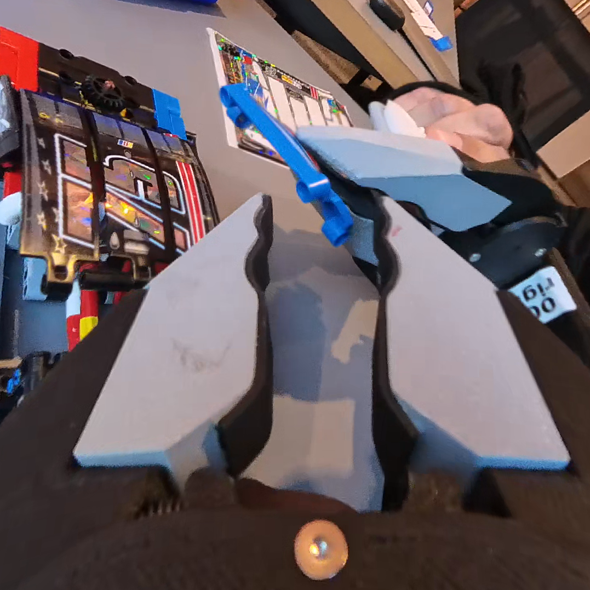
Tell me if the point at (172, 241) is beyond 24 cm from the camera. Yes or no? No.
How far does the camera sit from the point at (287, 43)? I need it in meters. 0.521
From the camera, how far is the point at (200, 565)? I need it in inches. 2.1
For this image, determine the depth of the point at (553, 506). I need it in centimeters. 5.9
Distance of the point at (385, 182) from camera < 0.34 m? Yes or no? Yes.
